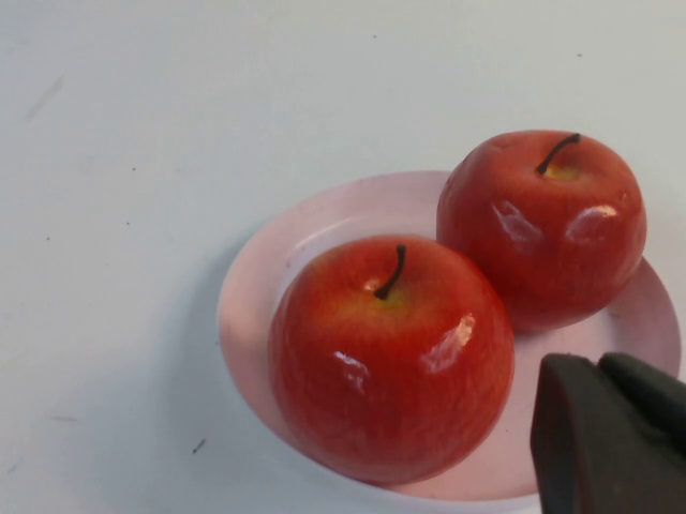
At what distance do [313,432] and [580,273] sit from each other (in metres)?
0.11

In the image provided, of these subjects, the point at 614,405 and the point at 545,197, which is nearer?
the point at 614,405

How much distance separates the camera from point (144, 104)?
430mm

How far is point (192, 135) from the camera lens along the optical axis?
0.40 metres

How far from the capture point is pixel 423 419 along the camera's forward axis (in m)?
0.19

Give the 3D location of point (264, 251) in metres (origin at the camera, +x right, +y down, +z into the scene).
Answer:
(-0.035, -0.010, 0.301)

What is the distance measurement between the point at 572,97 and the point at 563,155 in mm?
208

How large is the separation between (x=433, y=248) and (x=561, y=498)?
155 millimetres

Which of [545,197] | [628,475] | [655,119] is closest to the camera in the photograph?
[628,475]

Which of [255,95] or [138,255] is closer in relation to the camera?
[138,255]

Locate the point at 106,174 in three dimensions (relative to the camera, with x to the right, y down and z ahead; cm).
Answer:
(-13.2, -5.6, 37.2)

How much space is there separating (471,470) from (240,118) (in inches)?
10.79

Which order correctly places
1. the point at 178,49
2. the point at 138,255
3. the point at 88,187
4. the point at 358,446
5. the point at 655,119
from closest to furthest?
1. the point at 358,446
2. the point at 138,255
3. the point at 88,187
4. the point at 655,119
5. the point at 178,49

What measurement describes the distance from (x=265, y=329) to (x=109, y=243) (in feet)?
0.34

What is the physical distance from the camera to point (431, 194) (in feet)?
1.10

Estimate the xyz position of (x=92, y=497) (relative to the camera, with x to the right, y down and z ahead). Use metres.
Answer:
(-0.086, 0.079, 0.228)

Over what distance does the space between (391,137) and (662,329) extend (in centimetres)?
20.0

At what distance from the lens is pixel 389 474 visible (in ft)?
0.66

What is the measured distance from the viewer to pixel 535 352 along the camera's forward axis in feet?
0.89

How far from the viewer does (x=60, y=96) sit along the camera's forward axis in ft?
1.44

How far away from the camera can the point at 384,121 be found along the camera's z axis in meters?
0.41

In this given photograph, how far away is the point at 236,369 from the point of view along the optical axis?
0.818 ft

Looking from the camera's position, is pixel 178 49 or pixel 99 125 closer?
pixel 99 125
